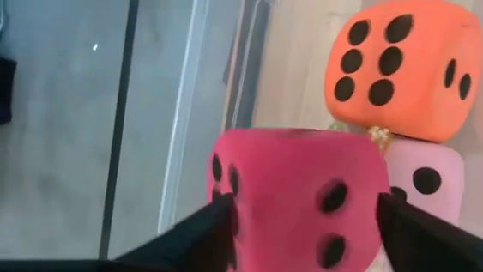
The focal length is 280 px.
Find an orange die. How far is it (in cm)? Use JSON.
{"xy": [404, 69], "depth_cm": 16.7}
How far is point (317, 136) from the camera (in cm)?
11.3
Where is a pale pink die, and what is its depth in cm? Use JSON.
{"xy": [425, 185], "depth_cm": 17.3}
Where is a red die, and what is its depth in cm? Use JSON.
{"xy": [292, 210], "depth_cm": 10.3}
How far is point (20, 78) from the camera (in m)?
1.895
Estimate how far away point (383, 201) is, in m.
0.100
